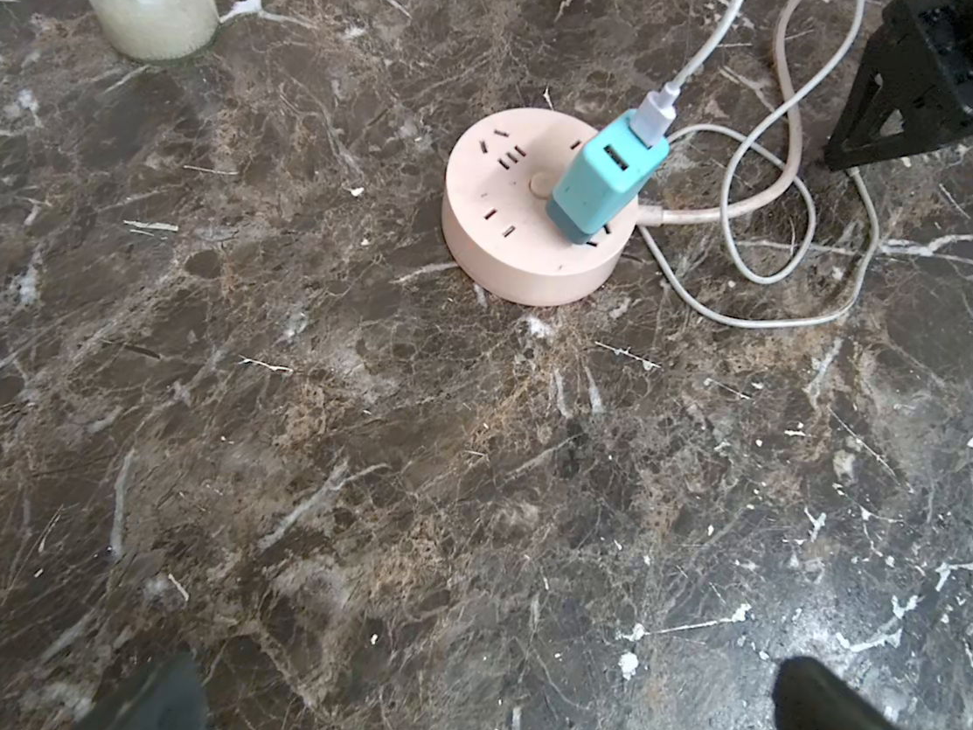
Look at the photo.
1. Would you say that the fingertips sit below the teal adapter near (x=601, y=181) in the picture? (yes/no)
Yes.
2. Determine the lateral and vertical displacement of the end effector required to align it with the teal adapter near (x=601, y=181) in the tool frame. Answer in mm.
49 millimeters to the right / 36 millimeters up.
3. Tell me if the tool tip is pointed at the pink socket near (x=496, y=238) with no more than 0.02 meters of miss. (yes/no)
Yes.
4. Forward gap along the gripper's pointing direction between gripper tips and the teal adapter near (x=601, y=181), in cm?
18.9 centimeters.
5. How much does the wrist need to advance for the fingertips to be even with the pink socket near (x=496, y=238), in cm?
21.6 centimeters.
